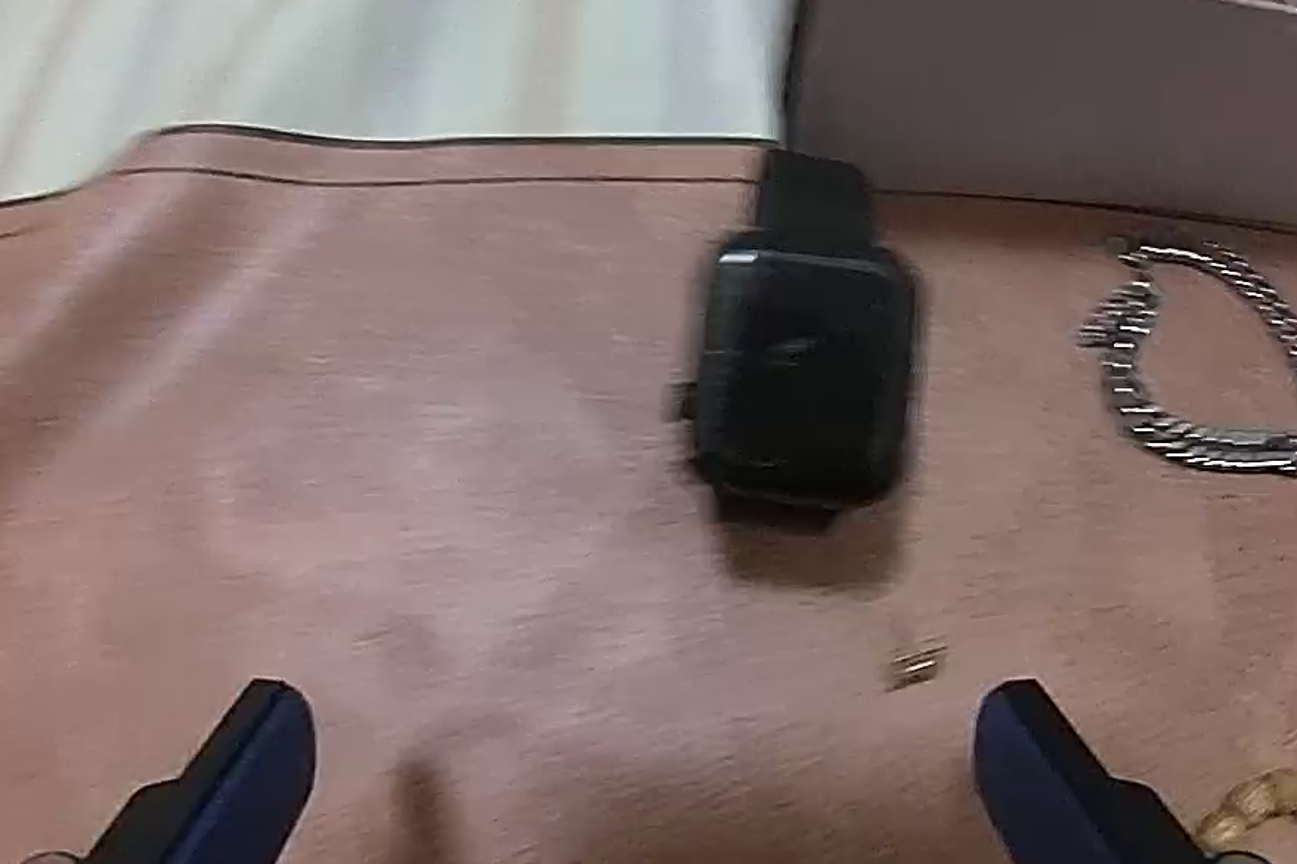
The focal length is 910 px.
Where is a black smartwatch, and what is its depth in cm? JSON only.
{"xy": [804, 353], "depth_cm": 12.5}
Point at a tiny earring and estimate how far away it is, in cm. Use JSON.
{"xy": [916, 666], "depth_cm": 15.4}
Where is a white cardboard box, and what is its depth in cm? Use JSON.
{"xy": [1151, 111], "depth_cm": 15.1}
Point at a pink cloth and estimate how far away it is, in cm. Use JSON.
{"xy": [412, 554], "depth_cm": 16.3}
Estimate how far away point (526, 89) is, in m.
0.199
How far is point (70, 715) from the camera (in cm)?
15.2
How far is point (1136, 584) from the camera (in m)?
0.157
